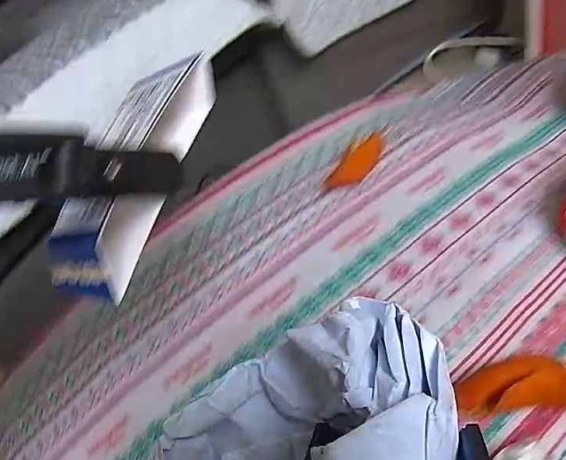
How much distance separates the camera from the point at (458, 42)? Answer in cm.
It's roughly 102.2 cm from the lens.
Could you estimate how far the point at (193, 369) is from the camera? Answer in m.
The point at (193, 369) sits about 0.300 m away.
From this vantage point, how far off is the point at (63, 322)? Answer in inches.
Depth: 14.9 in.
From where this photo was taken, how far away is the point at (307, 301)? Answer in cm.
It's about 31.0 cm away.
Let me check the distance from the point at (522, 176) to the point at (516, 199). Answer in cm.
2.9 cm
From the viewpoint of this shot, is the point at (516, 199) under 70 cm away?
Yes
